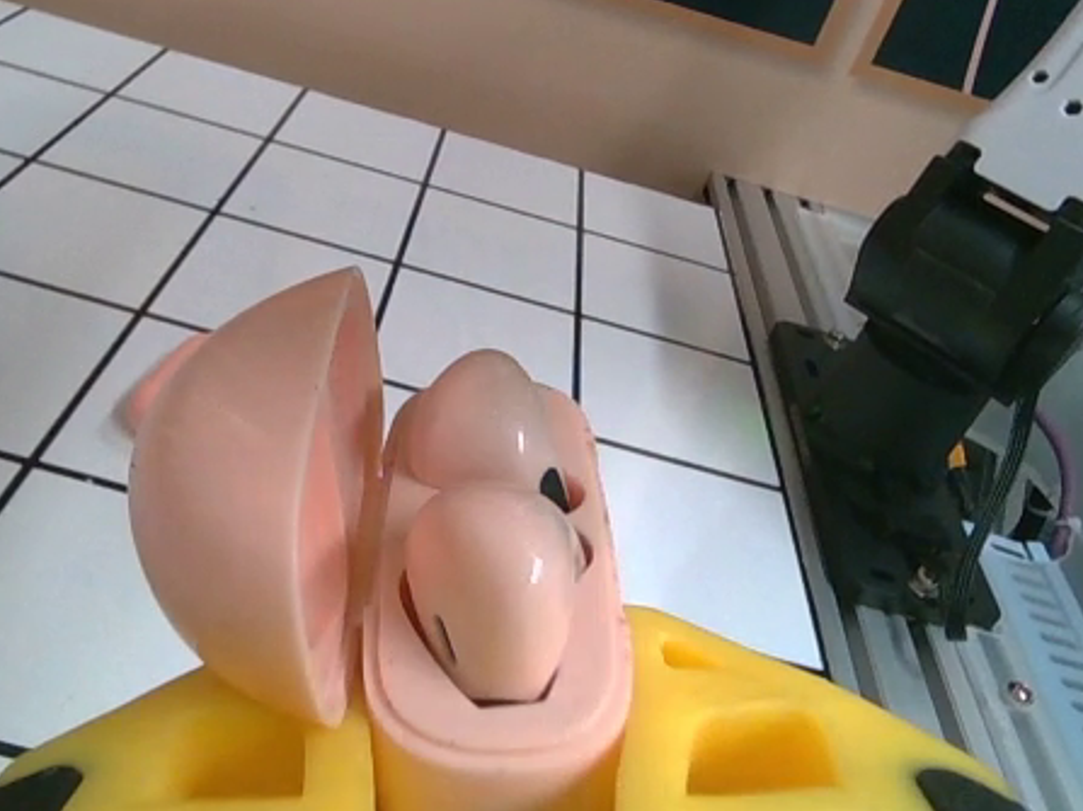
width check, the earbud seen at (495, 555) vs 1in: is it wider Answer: no
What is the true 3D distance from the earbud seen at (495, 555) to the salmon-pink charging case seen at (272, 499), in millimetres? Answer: Close to 16mm.
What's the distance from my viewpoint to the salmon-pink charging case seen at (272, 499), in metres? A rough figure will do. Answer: That's 0.06m.
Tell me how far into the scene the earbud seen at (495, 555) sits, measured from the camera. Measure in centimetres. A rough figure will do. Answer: Roughly 7cm from the viewpoint.
